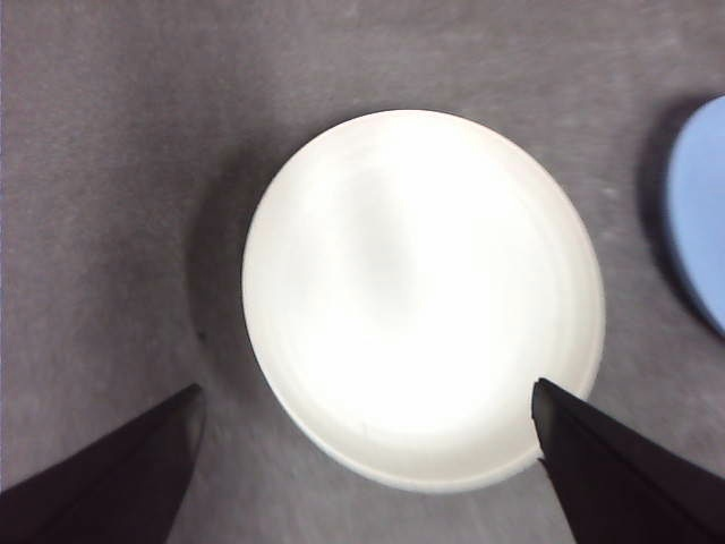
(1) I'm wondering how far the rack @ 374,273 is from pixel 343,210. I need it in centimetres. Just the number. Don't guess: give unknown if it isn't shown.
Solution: unknown
